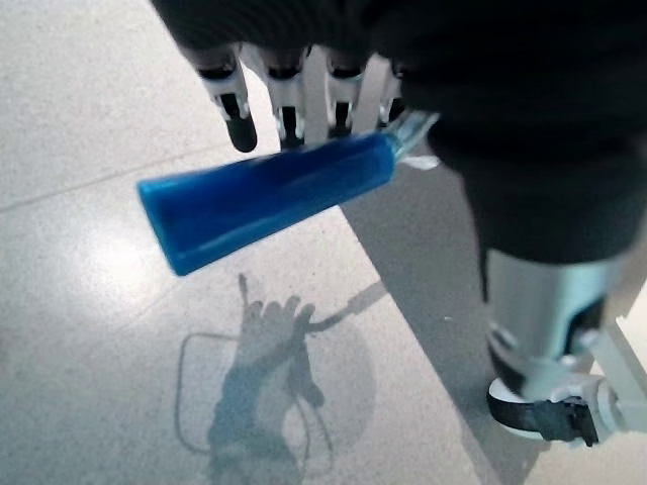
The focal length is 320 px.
Let me check the distance from the spot at pixel <518, 180> to the spot at pixel <153, 170>. I need it in cm.
Best guess: 40.5 centimetres.
Let me check the distance from the spot at pixel <66, 85> to the spot at pixel <133, 181>. I need it in cm.
Best guess: 14.4 centimetres.
Let me check the distance from the spot at pixel <450, 213> to the spot at pixel <619, 287>. I need it in cm.
Best guess: 47.3 centimetres.
whats closer to the camera the spot at pixel <518, 180> or the spot at pixel <133, 181>
Looks like the spot at pixel <518, 180>.
Tell me the distance from the viewpoint to the spot at pixel <619, 287>. I need it in cm.
It's roughly 68.7 centimetres from the lens.
